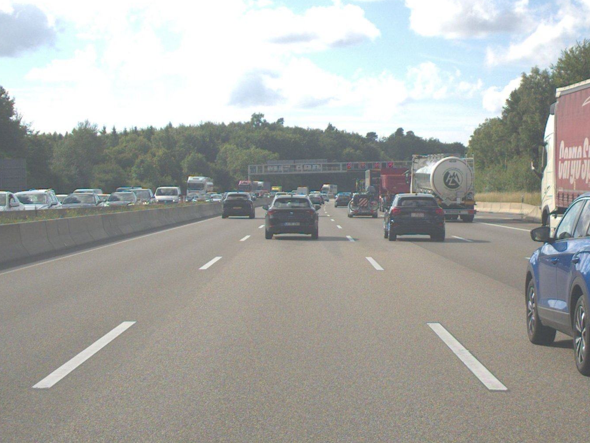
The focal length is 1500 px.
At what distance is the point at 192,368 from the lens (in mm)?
13022

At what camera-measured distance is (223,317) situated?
18.2 meters

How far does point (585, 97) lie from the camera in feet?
115

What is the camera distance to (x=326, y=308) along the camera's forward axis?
64.3 feet

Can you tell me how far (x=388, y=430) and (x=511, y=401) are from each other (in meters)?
1.69

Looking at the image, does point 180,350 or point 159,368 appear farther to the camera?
point 180,350

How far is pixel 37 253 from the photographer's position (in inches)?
1325

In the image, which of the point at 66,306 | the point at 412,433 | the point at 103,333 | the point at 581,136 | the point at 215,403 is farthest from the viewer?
the point at 581,136

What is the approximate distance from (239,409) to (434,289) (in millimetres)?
12988

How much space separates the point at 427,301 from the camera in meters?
20.9

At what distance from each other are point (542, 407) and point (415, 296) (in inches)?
446

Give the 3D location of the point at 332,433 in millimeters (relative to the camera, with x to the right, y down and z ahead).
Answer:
(239, 1332, 9512)

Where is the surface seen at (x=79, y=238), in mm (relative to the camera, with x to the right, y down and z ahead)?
(-5724, 448, 40087)

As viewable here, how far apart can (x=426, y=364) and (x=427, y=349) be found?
1330 millimetres

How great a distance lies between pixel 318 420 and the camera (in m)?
10.1

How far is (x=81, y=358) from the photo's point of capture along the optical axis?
45.1 feet

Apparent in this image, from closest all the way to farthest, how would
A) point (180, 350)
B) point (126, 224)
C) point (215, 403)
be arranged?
point (215, 403) < point (180, 350) < point (126, 224)

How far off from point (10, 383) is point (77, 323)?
5367mm

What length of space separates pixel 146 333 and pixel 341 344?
2.25 m

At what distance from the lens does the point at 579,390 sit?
37.9 ft

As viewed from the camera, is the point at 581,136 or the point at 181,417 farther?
the point at 581,136

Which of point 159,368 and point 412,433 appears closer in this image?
point 412,433

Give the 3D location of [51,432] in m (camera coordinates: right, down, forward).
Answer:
(-1.54, 1.33, 9.57)
